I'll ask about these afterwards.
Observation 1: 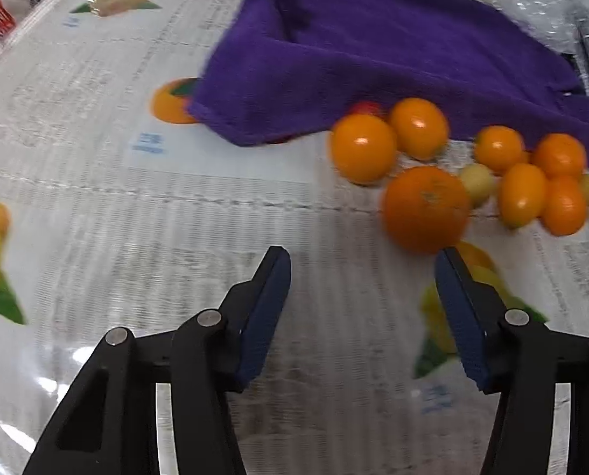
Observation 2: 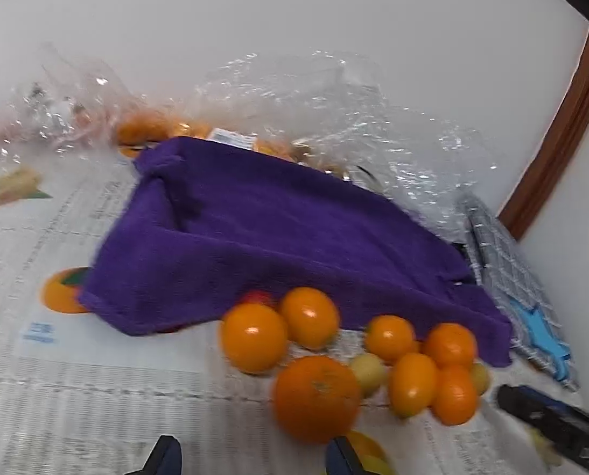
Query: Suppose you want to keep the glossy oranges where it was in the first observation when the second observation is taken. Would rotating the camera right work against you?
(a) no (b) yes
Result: (b)
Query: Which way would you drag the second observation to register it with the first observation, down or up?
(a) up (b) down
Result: (a)
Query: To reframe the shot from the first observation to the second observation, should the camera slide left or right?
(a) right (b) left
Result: (a)
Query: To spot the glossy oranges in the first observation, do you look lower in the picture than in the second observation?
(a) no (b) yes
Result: (a)
